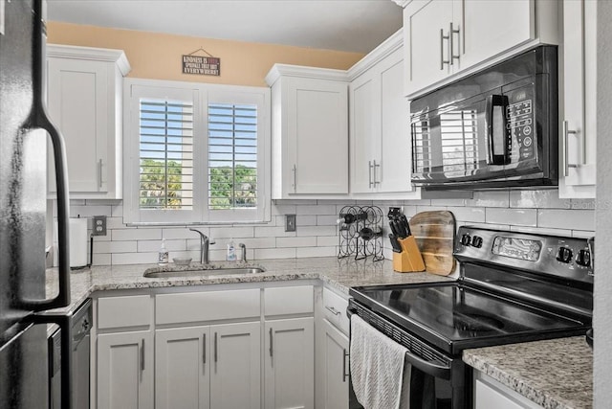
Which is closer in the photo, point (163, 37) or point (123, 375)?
point (123, 375)

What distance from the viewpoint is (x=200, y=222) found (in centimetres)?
302

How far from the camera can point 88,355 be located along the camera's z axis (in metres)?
2.18

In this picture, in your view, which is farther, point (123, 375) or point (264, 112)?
point (264, 112)

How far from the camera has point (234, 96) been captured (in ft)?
10.2

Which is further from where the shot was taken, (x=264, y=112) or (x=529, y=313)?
(x=264, y=112)

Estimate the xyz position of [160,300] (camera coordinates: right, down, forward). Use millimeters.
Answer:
(-772, 506, 2352)

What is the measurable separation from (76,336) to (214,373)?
78 cm

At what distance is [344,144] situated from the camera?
2.99 metres

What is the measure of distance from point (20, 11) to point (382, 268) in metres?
2.28

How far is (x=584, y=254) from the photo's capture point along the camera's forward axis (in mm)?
1522

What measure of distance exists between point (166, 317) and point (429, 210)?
5.20 ft

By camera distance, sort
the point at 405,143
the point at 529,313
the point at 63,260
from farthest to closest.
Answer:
the point at 405,143 → the point at 529,313 → the point at 63,260

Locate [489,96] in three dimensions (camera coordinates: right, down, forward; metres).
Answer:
(0.64, -0.38, 1.55)

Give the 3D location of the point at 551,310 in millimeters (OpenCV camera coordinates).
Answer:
(891, 386, 1614)

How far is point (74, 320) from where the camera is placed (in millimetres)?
1910

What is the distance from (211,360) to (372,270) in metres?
1.03

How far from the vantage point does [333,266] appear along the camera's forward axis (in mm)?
2750

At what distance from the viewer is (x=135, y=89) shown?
291 centimetres

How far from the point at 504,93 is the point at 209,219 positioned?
209 cm

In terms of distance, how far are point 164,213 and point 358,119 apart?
141cm

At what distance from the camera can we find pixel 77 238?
2.58 m

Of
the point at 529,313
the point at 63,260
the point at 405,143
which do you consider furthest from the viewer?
the point at 405,143
